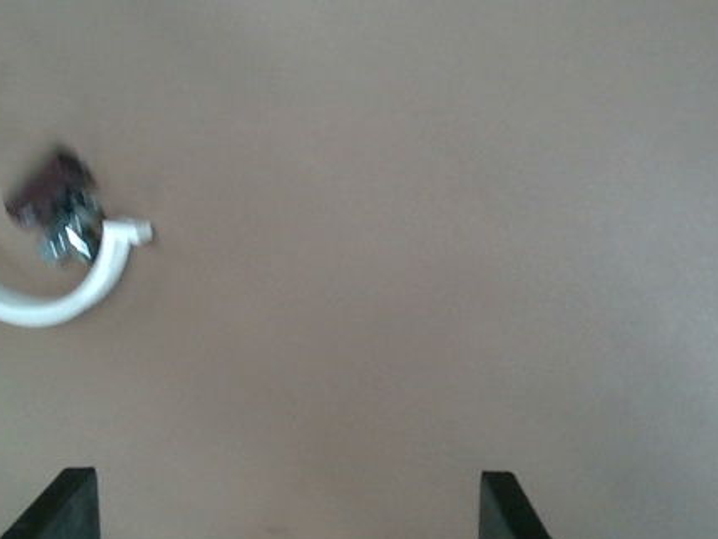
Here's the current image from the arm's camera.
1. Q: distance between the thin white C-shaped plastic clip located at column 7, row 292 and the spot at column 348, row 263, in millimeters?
279 mm
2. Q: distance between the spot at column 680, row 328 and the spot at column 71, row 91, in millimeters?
462 mm
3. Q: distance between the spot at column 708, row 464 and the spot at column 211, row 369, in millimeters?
374 mm
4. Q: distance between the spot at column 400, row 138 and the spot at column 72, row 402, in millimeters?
345 mm
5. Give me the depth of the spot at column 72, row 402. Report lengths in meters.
0.53 m
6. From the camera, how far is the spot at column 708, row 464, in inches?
19 in
